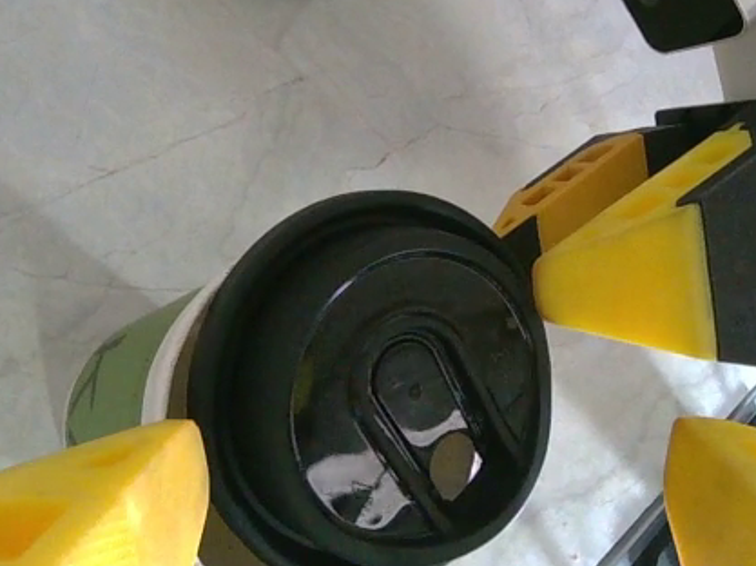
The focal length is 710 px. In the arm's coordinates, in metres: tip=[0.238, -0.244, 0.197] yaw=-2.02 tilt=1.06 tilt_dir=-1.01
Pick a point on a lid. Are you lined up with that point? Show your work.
Lid: pixel (367, 405)
Spot straight below the gripper: (216, 461)
Error right in the picture ≈ 0.023 m
Error up in the picture ≈ 0.010 m
Picture right, in the arm's axes = (cos(yaw), sin(yaw)) = (cos(-2.02), sin(-2.02)) = (-0.434, -0.901)
Picture up, in the arm's axes = (-sin(yaw), cos(yaw)) = (0.901, -0.434)
Move = error right × picture right + error up × picture up = 0.023 × (-0.434, -0.901) + 0.010 × (0.901, -0.434) = (-0.001, -0.025) m
Target = tip + move = (0.238, -0.244) + (-0.001, -0.025) = (0.237, -0.269) m
Distance to move = √((-0.001)² + (-0.025)²) = 0.025 m
Lined up (within 0.02 m)? 0.025 ≥ 0.02, so no
